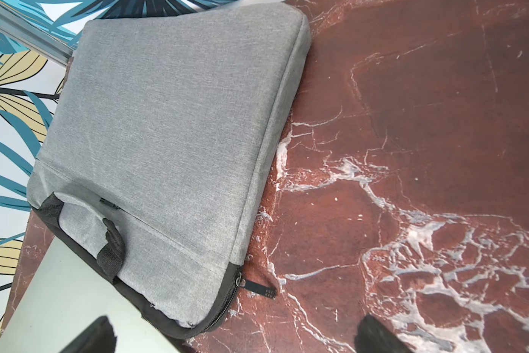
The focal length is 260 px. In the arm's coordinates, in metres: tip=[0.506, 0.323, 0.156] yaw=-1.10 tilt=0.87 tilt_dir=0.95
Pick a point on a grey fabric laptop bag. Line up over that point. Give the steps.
Grey fabric laptop bag: at (149, 176)
Going straight down, the gripper lands at: (313, 294)
Error right in the image ≈ -0.164 m
Error up in the image ≈ 0.109 m
Image right, in the arm's axes = (cos(yaw), sin(yaw)) = (cos(-1.10), sin(-1.10)) = (0.454, -0.891)
Image up, in the arm's axes = (-sin(yaw), cos(yaw)) = (0.891, 0.454)
Move = error right · image right + error up · image up = -0.164 · (0.454, -0.891) + 0.109 · (0.891, 0.454) = (0.023, 0.196) m
Target = tip + move = (0.506, 0.323) + (0.023, 0.196) = (0.529, 0.519) m
Length of the move = √(0.023² + 0.196²) = 0.197 m
Lined up before moving (within 0.02 m)? 0.197 ≥ 0.02, so no
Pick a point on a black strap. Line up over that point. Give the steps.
Black strap: at (111, 255)
Going straight down, the gripper lands at: (313, 294)
Error right in the image ≈ -0.197 m
Error up in the image ≈ 0.029 m
Image right, in the arm's axes = (cos(yaw), sin(yaw)) = (cos(-1.10), sin(-1.10)) = (0.454, -0.891)
Image up, in the arm's axes = (-sin(yaw), cos(yaw)) = (0.891, 0.454)
Move = error right · image right + error up · image up = -0.197 · (0.454, -0.891) + 0.029 · (0.891, 0.454) = (-0.064, 0.189) m
Target = tip + move = (0.506, 0.323) + (-0.064, 0.189) = (0.442, 0.512) m
Length of the move = √((-0.064)² + 0.189²) = 0.200 m
Lined up before moving (within 0.02 m)? 0.200 ≥ 0.02, so no
